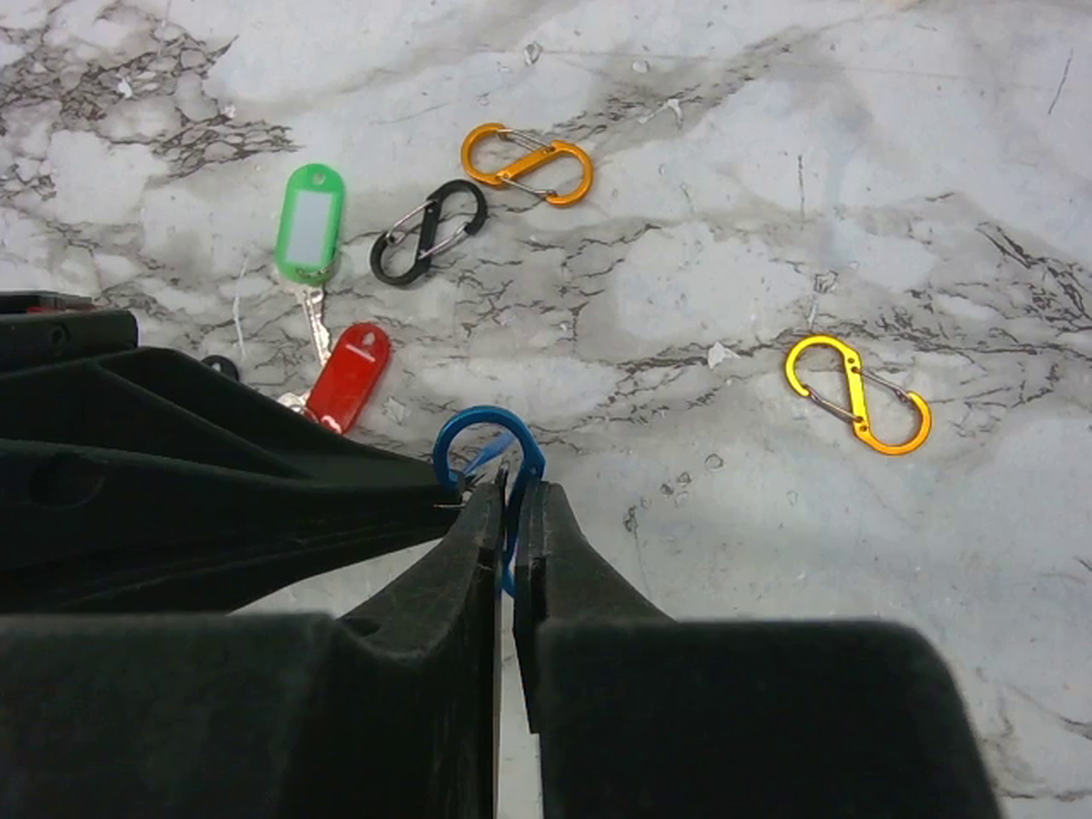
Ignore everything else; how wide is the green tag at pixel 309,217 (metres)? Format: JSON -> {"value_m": 0.023}
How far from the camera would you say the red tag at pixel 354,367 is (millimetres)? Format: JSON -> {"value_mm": 261}
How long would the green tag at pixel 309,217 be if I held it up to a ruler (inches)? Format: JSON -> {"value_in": 1.9}
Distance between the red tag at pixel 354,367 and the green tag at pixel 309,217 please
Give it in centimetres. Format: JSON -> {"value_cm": 6.2}
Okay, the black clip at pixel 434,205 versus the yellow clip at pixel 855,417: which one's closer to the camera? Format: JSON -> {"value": "yellow clip"}
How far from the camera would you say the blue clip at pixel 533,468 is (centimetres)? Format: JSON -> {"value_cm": 14.7}
